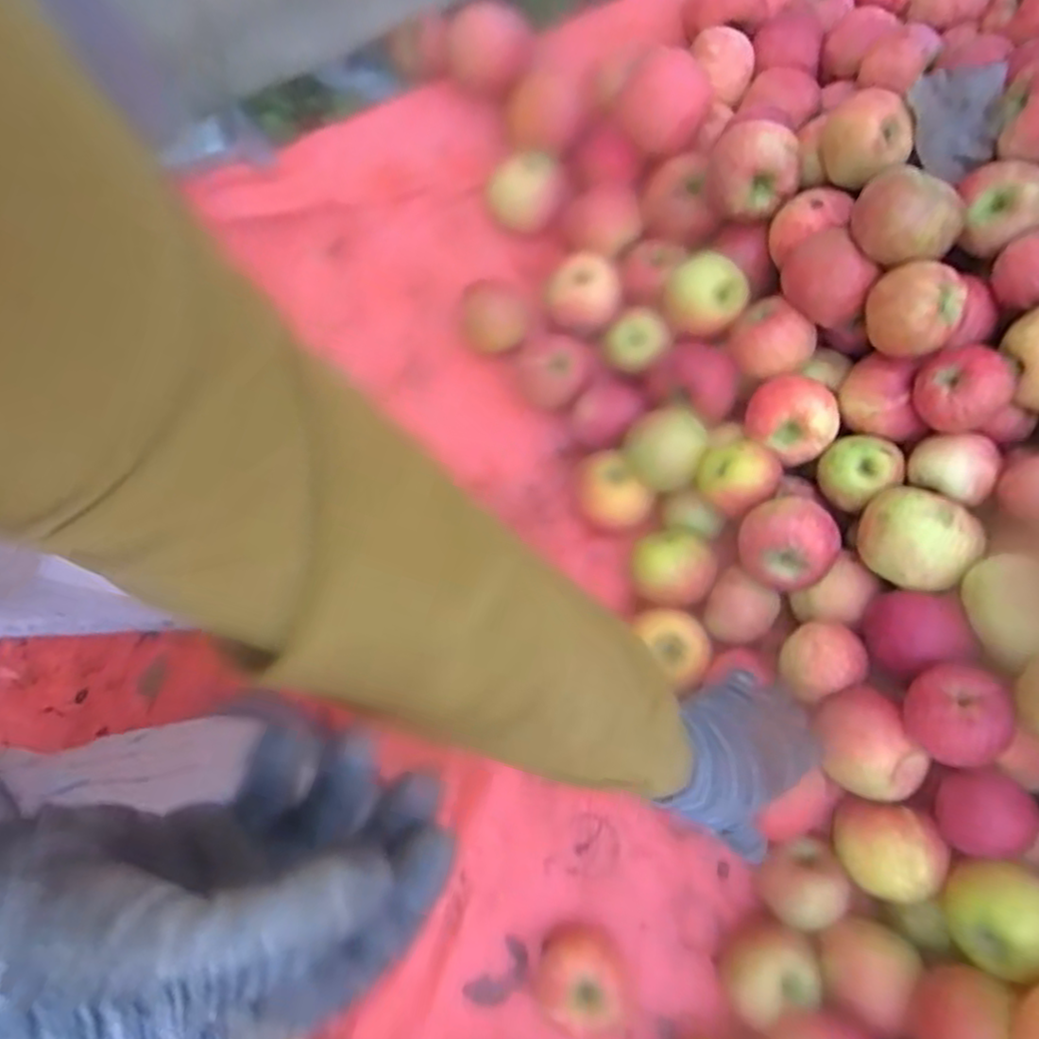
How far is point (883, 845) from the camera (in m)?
0.477
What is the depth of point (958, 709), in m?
0.445
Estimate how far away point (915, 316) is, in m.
0.520
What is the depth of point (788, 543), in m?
0.534
